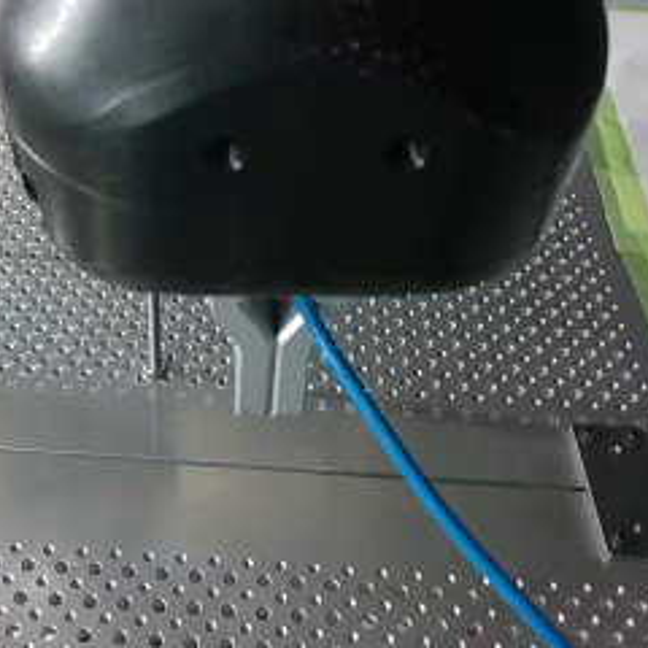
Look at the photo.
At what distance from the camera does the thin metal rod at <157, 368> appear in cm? 58.9 centimeters
